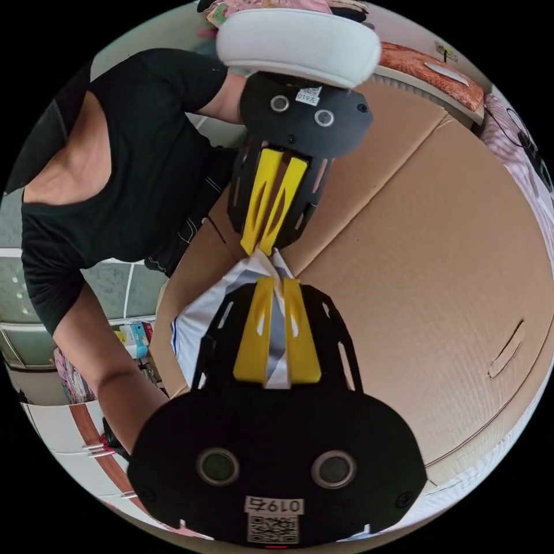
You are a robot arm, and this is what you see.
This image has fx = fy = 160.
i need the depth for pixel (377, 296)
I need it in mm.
Somewhere near 237 mm.
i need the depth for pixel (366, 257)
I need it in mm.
Somewhere near 246 mm.
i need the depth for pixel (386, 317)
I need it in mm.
Somewhere near 227 mm.
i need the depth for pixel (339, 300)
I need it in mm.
Somewhere near 266 mm.
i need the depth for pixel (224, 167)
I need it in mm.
Somewhere near 439 mm.
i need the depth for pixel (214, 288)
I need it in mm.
Somewhere near 382 mm.
